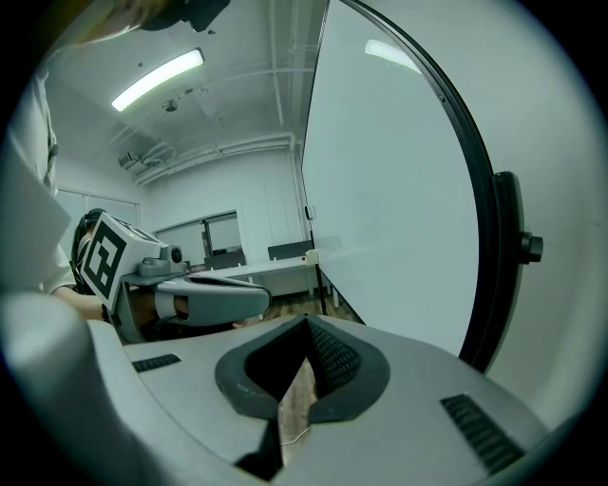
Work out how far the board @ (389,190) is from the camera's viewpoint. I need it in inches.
9.2 in
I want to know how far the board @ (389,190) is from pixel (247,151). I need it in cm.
275.3 cm
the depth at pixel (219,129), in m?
2.177 m
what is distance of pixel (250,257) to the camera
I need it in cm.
245.5 cm
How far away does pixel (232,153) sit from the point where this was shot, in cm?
214.5 cm
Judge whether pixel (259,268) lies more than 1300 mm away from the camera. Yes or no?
yes
